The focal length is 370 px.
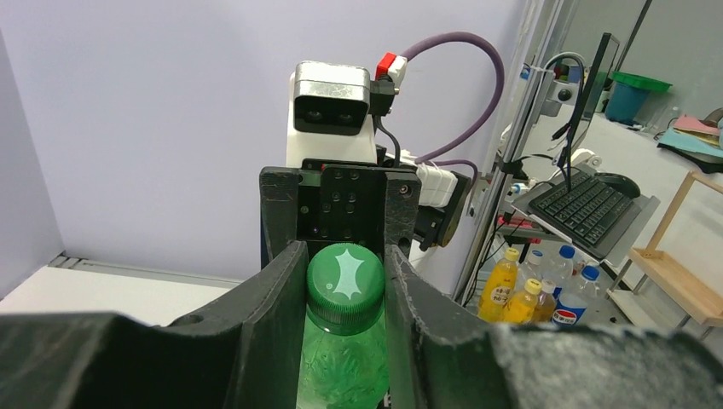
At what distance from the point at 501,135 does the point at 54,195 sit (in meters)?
1.060

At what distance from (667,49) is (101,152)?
3631mm

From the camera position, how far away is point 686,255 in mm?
2119

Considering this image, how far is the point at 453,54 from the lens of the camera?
76.1cm

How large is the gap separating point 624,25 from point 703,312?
100.56 inches

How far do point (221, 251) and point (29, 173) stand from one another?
442mm

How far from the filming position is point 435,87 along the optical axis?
79.2 centimetres

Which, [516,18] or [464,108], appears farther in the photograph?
[464,108]

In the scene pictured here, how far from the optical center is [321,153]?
0.788ft

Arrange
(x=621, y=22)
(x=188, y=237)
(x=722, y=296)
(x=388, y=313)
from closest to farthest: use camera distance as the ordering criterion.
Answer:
(x=388, y=313) < (x=188, y=237) < (x=722, y=296) < (x=621, y=22)

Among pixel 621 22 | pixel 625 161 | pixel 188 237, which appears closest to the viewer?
pixel 188 237

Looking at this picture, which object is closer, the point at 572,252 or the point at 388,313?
the point at 388,313

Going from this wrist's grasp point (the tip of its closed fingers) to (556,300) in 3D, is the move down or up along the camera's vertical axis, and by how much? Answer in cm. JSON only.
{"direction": "down", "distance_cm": 19.0}

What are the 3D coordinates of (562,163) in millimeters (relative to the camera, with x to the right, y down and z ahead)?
(341, -77, 615)

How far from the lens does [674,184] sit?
2231mm

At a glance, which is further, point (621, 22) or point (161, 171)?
point (621, 22)

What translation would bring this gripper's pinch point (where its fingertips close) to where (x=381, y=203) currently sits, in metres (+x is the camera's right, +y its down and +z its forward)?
(0.019, -0.021, 0.089)

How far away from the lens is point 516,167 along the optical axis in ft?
2.597

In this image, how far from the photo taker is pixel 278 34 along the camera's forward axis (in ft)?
2.351

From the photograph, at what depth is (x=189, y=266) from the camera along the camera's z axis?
971 mm

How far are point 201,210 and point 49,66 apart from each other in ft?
1.348

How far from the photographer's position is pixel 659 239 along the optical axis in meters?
2.230

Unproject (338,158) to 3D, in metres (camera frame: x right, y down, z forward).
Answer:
(-0.014, -0.033, 0.243)

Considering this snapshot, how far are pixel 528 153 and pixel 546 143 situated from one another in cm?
5.6

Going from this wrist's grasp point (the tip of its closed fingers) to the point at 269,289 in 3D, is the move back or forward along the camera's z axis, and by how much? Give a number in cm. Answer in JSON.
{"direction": "back", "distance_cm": 5.7}

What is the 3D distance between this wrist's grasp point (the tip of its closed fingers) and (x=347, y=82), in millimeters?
103

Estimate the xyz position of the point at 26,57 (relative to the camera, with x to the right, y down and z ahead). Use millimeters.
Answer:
(-663, -302, 726)
